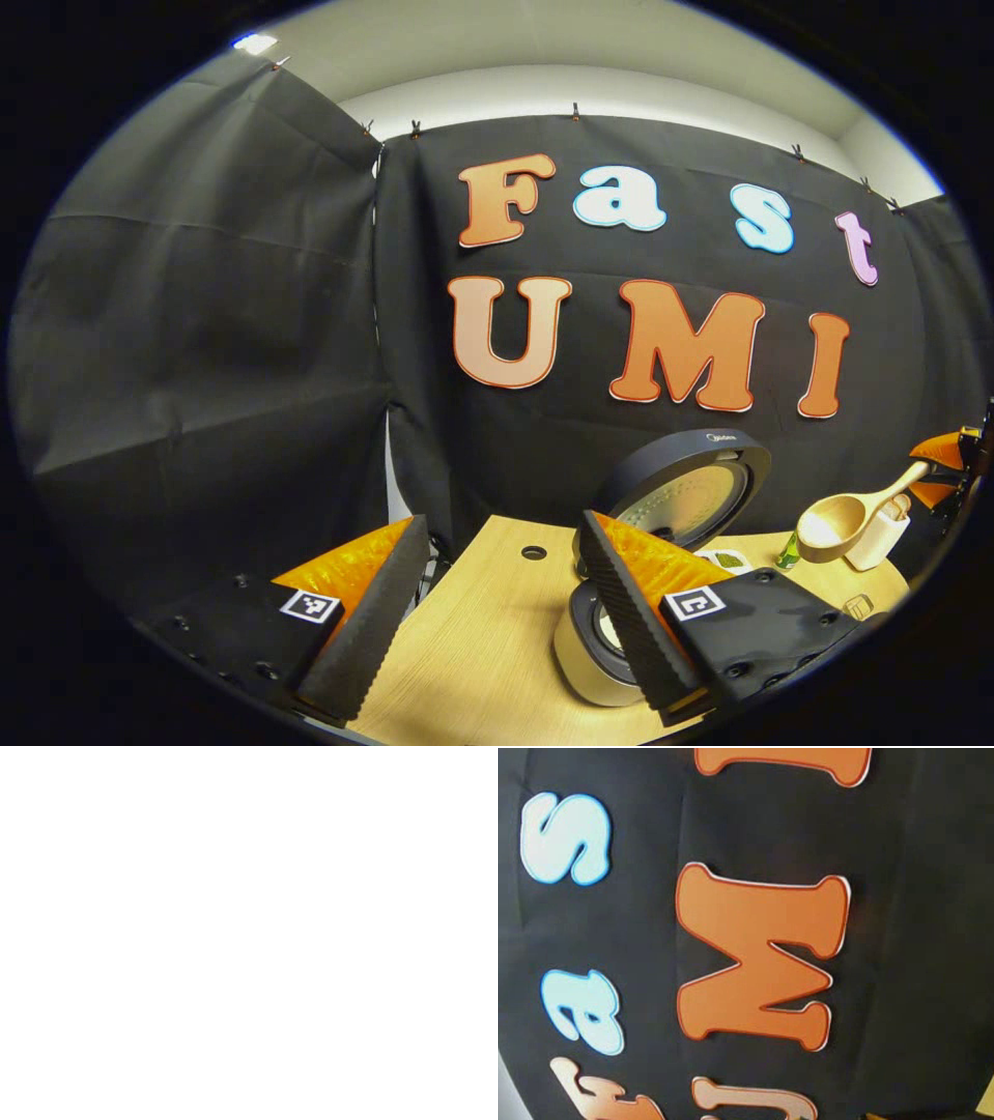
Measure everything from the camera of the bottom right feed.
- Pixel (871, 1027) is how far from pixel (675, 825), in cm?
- 57.3 centimeters
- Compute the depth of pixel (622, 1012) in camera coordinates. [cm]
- 84.0 centimeters
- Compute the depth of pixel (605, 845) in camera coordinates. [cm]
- 71.8 centimeters
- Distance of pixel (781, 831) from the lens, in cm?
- 64.8 centimeters
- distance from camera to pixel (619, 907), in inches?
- 29.7 inches
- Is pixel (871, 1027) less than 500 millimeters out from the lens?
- no
